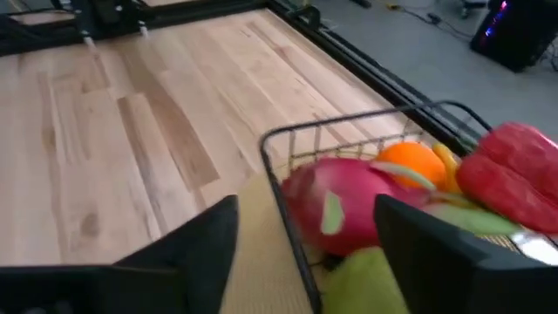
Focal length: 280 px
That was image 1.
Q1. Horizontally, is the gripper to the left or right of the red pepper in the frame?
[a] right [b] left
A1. [b] left

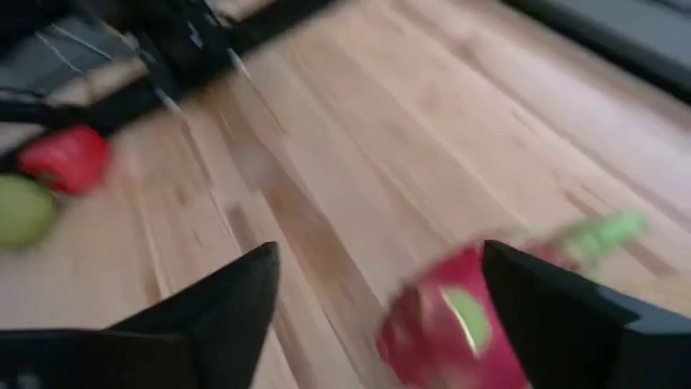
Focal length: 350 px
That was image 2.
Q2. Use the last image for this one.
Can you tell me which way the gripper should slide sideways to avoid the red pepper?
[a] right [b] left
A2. [a] right

